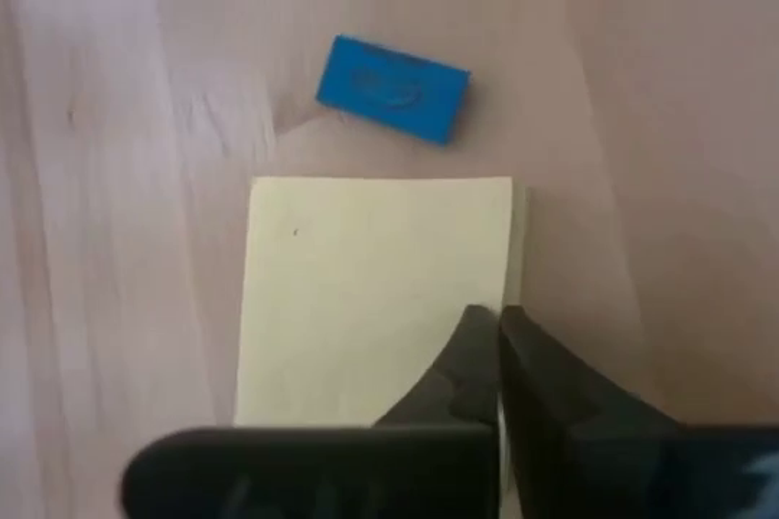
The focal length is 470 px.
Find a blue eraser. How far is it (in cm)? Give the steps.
Location: (393, 87)
Edges: (382, 122), (403, 54)
Apparent size = √((403 - 382)² + (122 - 54)²) = 71 px
Physical size ≈ 1.6 cm
Depth = focal length × physical size / apparent size = 470 × 1.6 / 71 = 10.6 cm
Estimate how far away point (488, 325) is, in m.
0.097
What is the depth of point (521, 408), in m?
0.082
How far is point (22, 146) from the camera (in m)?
0.175
